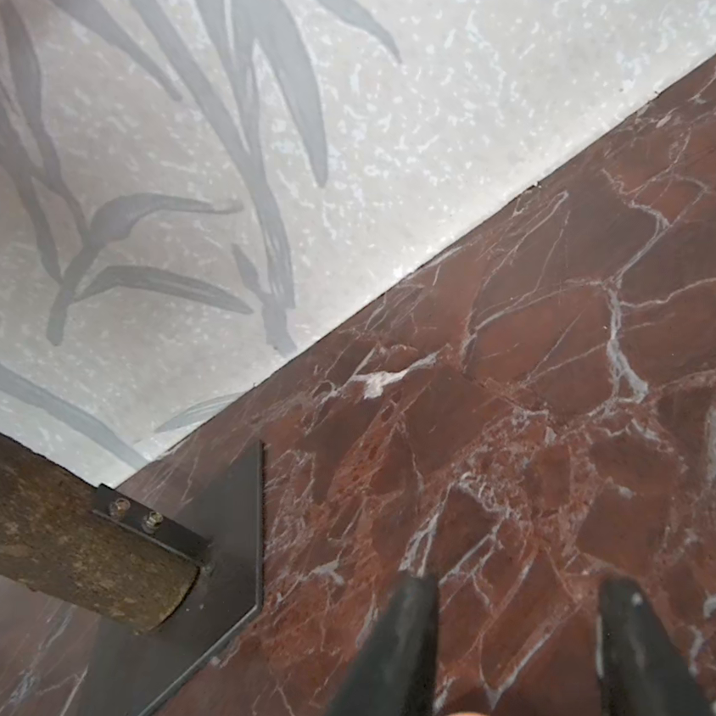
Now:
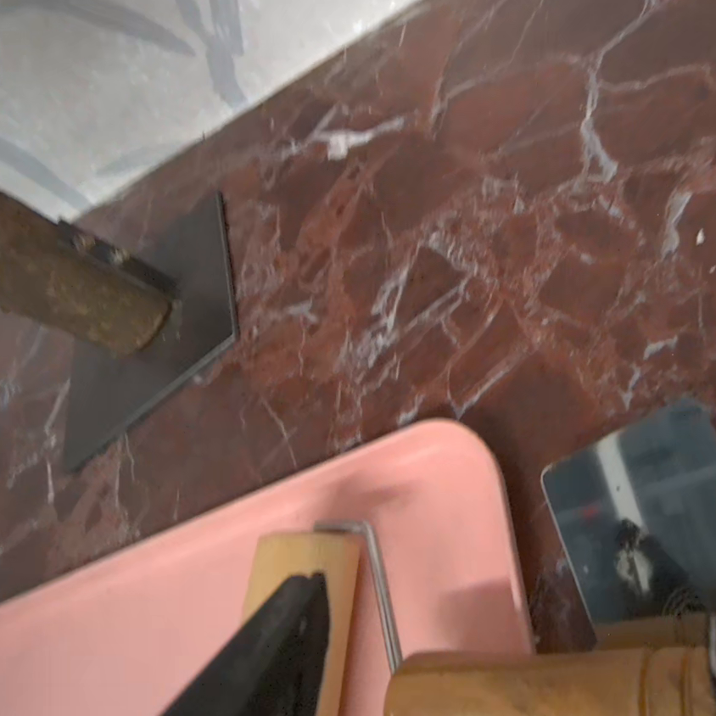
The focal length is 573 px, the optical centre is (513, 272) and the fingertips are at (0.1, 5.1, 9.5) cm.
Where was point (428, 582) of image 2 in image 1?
out of view
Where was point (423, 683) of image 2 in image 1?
out of view
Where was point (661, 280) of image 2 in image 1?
[711, 513]
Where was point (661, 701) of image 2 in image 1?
out of view
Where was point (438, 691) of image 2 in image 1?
out of view
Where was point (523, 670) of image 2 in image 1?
out of view
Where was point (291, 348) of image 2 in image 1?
[314, 617]
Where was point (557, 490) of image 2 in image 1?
out of view
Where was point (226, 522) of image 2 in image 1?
out of view
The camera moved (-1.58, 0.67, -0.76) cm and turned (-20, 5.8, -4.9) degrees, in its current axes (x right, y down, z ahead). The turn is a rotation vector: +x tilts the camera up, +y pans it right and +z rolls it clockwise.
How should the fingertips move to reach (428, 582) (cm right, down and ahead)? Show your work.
Match in image 1: out of view, so can't triangulate
Depth ≈ 22.5 cm
Right of the camera ≈ -3.3 cm
Down from the camera ≈ 11.3 cm
From the fingertips = (right, down, depth) - fingertips = (-3.3, 11.3, 22.5) - (0.1, 5.1, 9.5) = (-3.4, 6.2, 13.0) cm
Between the fingers? no
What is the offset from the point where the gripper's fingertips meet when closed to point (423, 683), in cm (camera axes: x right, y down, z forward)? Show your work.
Match in image 1: out of view, so can't triangulate
Depth ≈ 17.4 cm
Right of the camera ≈ -2.7 cm
Down from the camera ≈ 11.6 cm
From the fingertips = (right, down, depth) - fingertips = (-2.7, 11.6, 17.4) - (0.1, 5.1, 9.5) = (-2.8, 6.5, 7.9) cm
Between the fingers? no
